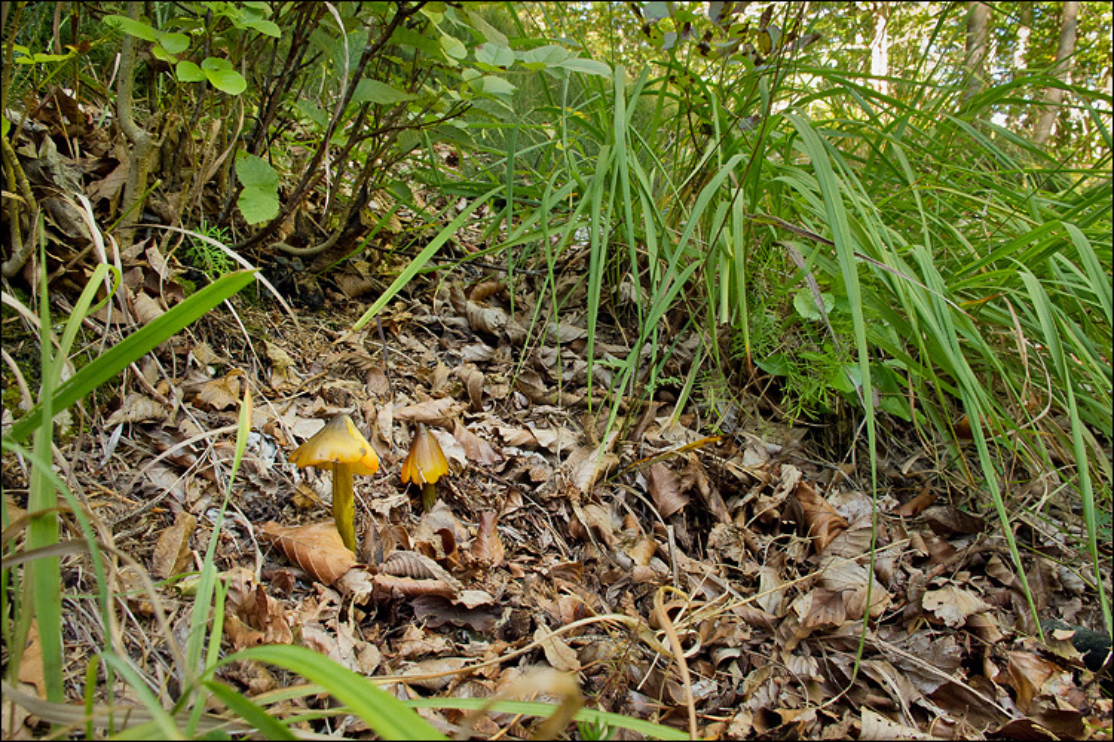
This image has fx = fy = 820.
**Question:** camera distance: the mushroom stem at pixel x=345, y=505 less than the green leaf at pixel x=134, y=347? True or false?
**Answer:** False

**Question:** Tell me if point x=961, y=508 is nearer to the camera than 34 inches. True or false?
**Answer:** True

**Question:** Depth check: is point x=207, y=215 in front of point x=762, y=626 from the camera's point of view? True or false?
**Answer:** False

**Question:** Depth to the curled dry leaf at pixel x=312, y=548, please. Reply in plain English.
**Answer:** Close to 16.3 inches.

**Question:** What is the depth value of point x=431, y=536? Reply in plain English.
**Answer:** Maybe 18.3 inches.

**Question:** How far would I have to move to get from the green leaf at pixel x=134, y=347 to the curled dry leaf at pixel x=312, y=548 in a straight line? Reply in plain English.
**Answer:** approx 6.2 inches

**Question:** What's the as-the-crow-flies distance from point x=961, y=508 to the mushroom stem at pixel x=345, y=505? Reply in plain English.
**Answer:** About 16.8 inches apart.

